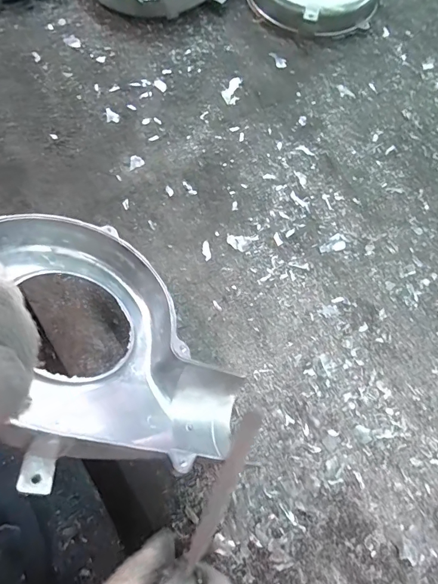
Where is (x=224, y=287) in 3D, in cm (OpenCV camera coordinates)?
(0.4, -0.5, 31.9)

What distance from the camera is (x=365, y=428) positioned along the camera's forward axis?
0.29 metres

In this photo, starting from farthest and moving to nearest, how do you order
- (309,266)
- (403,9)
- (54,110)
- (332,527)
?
1. (403,9)
2. (54,110)
3. (309,266)
4. (332,527)

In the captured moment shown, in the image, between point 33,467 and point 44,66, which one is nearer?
point 33,467

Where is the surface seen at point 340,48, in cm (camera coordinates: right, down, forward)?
(12.5, -25.1, 38.7)

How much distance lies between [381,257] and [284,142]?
0.14m

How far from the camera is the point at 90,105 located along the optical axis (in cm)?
36.4

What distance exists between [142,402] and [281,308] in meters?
0.13

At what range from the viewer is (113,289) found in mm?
294

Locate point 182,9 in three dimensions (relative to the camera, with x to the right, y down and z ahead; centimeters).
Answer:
(-3.7, -29.1, 38.6)

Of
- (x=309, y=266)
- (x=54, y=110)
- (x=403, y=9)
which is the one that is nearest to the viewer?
(x=309, y=266)

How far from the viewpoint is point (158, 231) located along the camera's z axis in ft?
1.09

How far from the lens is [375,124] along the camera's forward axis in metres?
0.36

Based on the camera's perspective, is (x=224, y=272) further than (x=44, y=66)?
No

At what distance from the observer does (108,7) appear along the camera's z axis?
39.1 cm

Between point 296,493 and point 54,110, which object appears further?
point 54,110

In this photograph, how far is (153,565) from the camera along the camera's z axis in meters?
0.24

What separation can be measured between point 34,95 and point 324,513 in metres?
0.43

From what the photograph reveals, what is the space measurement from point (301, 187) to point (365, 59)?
16.5 cm

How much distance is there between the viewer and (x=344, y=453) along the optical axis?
286 millimetres

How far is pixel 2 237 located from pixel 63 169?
117mm

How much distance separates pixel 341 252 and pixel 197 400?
0.17 meters

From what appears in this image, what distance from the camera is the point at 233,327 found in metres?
0.31
